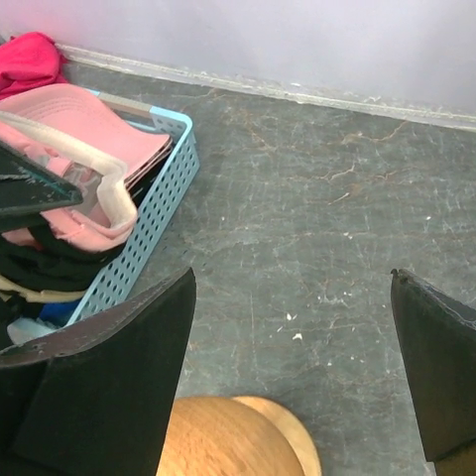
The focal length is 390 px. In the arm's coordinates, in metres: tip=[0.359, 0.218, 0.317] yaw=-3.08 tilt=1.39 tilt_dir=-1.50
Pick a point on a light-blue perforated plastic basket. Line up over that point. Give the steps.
Light-blue perforated plastic basket: pixel (114, 282)
Where the gripper would land: (304, 391)
Gap right in the image ≈ -0.208 m
Gap up in the image ≈ 0.107 m
Image right, in the arm's axes = (cos(yaw), sin(yaw)) = (cos(-3.08), sin(-3.08)) = (-0.998, -0.062)
Image up, in the arm's axes = (-sin(yaw), cos(yaw)) = (0.062, -0.998)
Move = gap right × image right + gap up × image up = -0.208 × (-0.998, -0.062) + 0.107 × (0.062, -0.998) = (0.214, -0.094) m
Target = tip + move = (0.359, 0.218) + (0.214, -0.094) = (0.573, 0.124) m
Length of the move = √(0.214² + (-0.094)²) = 0.234 m
Lined up before the move (within 0.02 m)? 0.234 ≥ 0.02, so no
